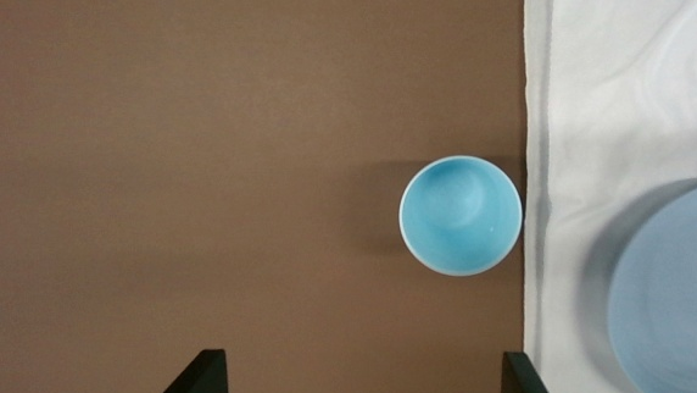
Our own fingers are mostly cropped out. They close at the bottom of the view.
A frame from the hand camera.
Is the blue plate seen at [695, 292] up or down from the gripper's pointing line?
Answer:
down
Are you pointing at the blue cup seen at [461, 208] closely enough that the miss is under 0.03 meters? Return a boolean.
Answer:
false
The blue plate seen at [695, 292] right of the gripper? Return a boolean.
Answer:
true
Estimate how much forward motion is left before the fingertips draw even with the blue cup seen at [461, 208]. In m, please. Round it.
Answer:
0.22
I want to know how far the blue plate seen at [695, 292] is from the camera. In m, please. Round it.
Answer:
0.37
